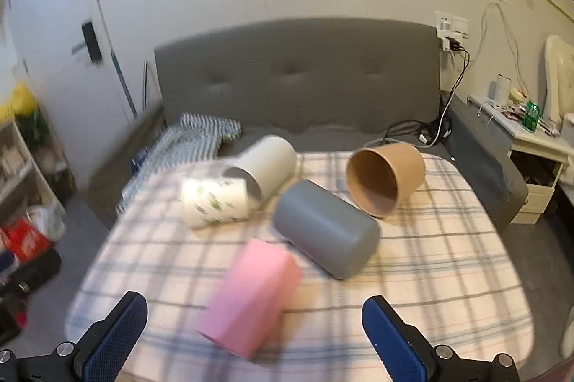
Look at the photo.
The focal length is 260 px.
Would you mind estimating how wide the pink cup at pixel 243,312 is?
5.8cm.
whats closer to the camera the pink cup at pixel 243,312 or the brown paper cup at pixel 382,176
The pink cup.
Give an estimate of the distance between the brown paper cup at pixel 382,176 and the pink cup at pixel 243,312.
28.4cm.
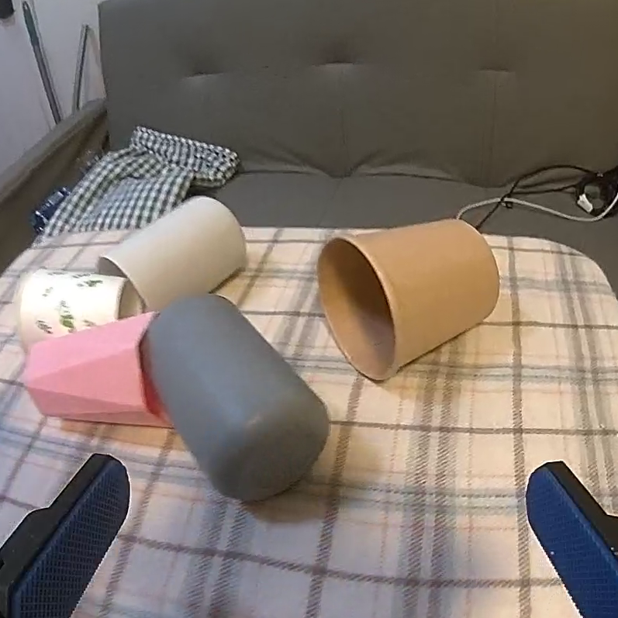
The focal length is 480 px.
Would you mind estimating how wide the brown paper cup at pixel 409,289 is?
7.4cm.
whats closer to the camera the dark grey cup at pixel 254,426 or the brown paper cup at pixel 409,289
The dark grey cup.
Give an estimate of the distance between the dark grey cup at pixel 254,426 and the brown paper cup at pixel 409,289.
10.8cm.
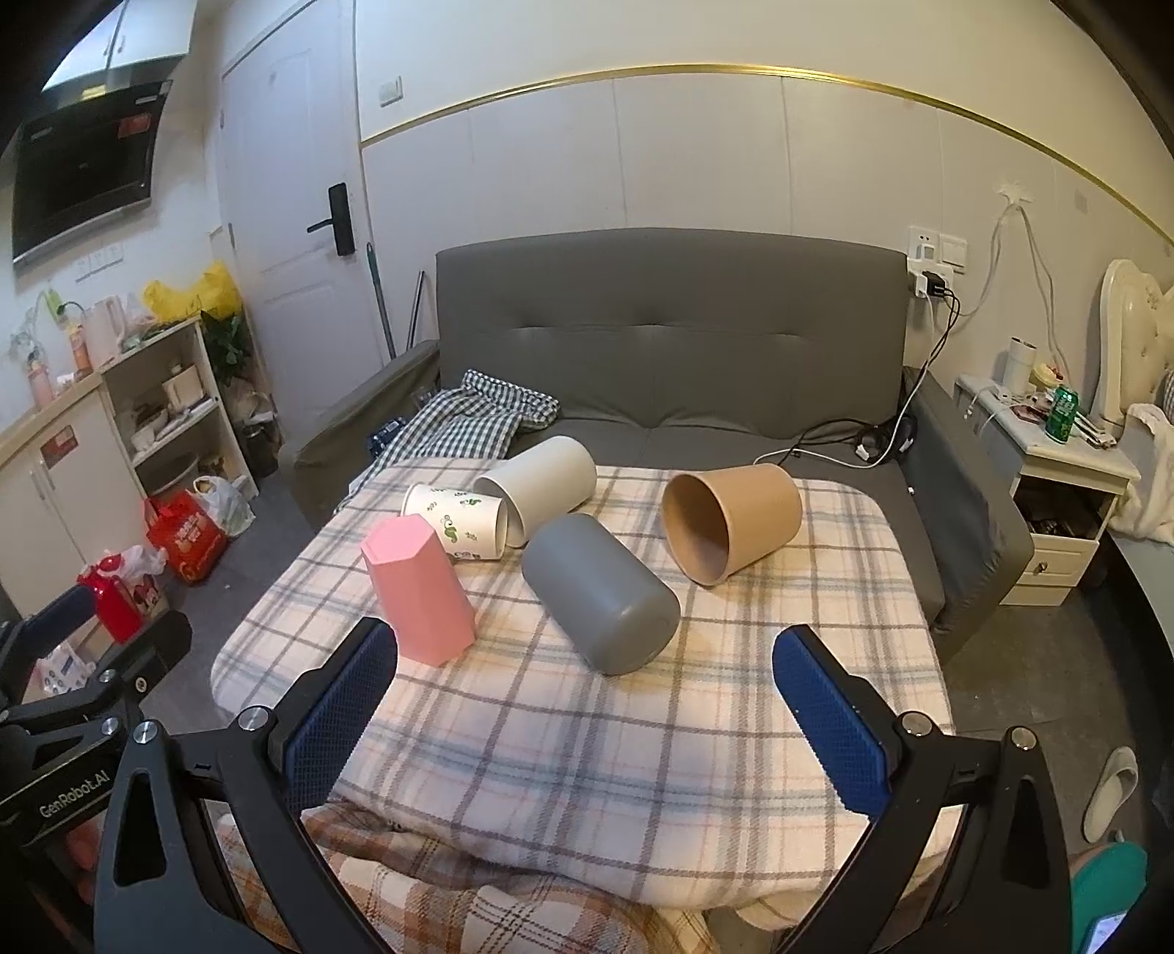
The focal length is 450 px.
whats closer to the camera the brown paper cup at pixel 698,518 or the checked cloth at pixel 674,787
The checked cloth.
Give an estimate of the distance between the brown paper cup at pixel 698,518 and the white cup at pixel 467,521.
19.4cm.
